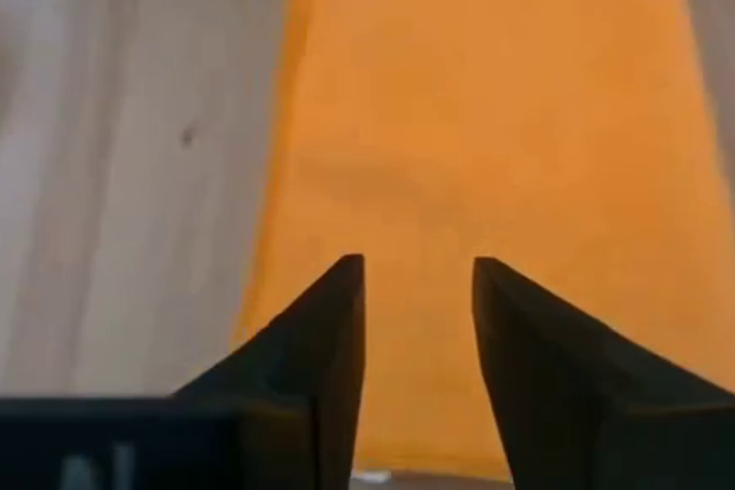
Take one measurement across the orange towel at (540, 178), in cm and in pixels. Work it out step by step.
Physical size ≈ 14.8 cm
Endpoints: (273, 178), (722, 178)
Size in pixels = 722 − 273 = 449 px
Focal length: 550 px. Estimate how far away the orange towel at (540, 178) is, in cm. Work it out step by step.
Depth = focal length × physical size / size in pixels = 550 × 14.8 / 449 = 18.1 cm
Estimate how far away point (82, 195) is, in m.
0.197
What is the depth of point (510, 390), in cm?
8.1
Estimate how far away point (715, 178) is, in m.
0.172
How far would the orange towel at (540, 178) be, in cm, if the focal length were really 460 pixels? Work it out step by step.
Depth = focal length × physical size / size in pixels = 460 × 14.8 / 449 = 15.2 cm
